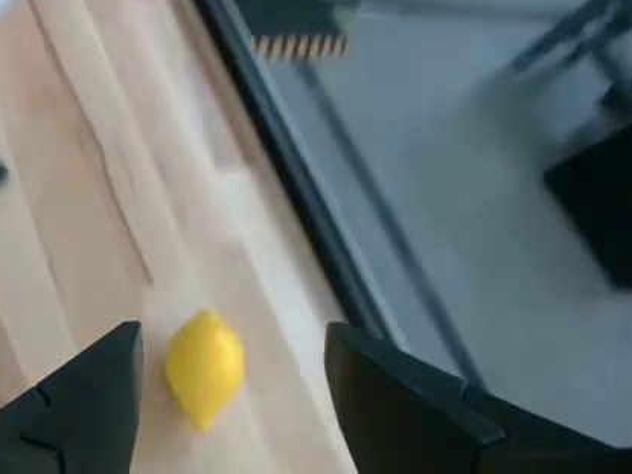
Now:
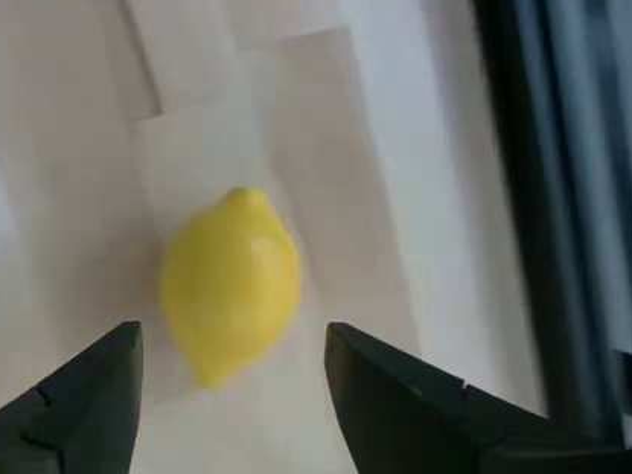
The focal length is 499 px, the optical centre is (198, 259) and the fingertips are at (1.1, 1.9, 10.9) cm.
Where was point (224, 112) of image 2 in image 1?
[185, 280]
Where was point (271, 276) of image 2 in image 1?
[232, 351]
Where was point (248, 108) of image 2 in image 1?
[197, 278]
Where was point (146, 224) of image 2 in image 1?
[152, 343]
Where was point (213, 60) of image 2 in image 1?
[176, 255]
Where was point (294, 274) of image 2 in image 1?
[239, 355]
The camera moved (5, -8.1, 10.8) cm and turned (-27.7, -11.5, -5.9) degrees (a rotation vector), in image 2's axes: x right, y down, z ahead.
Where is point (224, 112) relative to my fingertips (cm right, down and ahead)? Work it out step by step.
Match in image 1: (185, 280)
Lens distortion: small
Corrected for the turn = (185, 280) rotated by (27.7, 11.5, 5.9) degrees = (303, 25)
Shift in y = 25 - 112 = -87 px
Pixels from centre = 25 - 259 = -234 px
Depth = (focal length · move down - pixels from centre · move ahead) / shift = (499 · (-8.1) - (-234) · 10.8) / (-87) = (-4041.9 - (-2527.2)) / (-87) = -1514.7 / (-87) = 17.4 cm
Right of the camera = (x - centre x) · depth / focal length = (224 - 198) · 17.4 / 499 = 0.9 cm
Down from the camera = (y - centre y) · depth / focal length = (112 - 259) · 17.4 / 499 = -5.1 cm
Offset = (right, down, depth) - fingertips = (0.9, -5.1, 17.4) - (1.1, 1.9, 10.9) = (-0.2, -7.0, 6.5) cm
Between the fingers? no
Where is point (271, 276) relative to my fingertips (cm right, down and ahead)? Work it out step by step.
Match in image 1: (232, 351)
Lens distortion: small
Corrected for the turn = (232, 351) rotated by (27.7, 11.5, 5.9) degrees = (343, 111)
Shift in y = 111 - 276 = -165 px
Pixels from centre = 111 - 259 = -148 px
Depth = (focal length · move down - pixels from centre · move ahead) / shift = (499 · (-8.1) - (-148) · 10.8) / (-165) = (-4041.9 - (-1598.4)) / (-165) = -2443.5 / (-165) = 14.8 cm
Right of the camera = (x - centre x) · depth / focal length = (271 - 198) · 14.8 / 499 = 2.2 cm
Down from the camera = (y - centre y) · depth / focal length = (276 - 259) · 14.8 / 499 = 0.5 cm
Offset = (right, down, depth) - fingertips = (2.2, 0.5, 14.8) - (1.1, 1.9, 10.9) = (1.1, -1.4, 3.9) cm
Between the fingers? no
